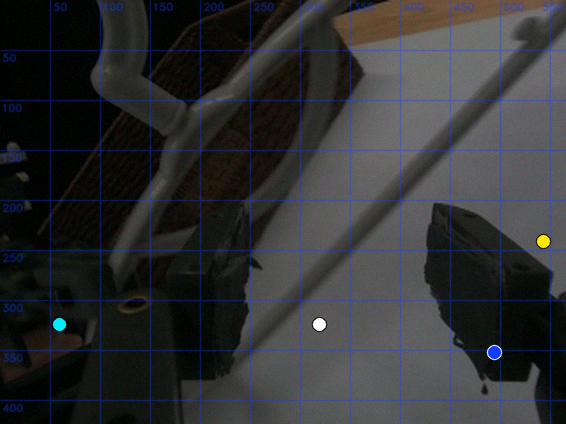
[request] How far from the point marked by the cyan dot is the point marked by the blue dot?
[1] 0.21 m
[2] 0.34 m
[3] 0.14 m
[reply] [1]
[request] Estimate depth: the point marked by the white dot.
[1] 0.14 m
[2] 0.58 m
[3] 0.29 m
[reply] [3]
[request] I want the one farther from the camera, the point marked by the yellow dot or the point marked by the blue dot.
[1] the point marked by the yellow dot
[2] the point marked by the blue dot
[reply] [1]
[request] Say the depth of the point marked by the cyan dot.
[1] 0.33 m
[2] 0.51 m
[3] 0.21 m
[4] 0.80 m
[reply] [3]
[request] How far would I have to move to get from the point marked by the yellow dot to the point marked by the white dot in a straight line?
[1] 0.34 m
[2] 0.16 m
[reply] [2]
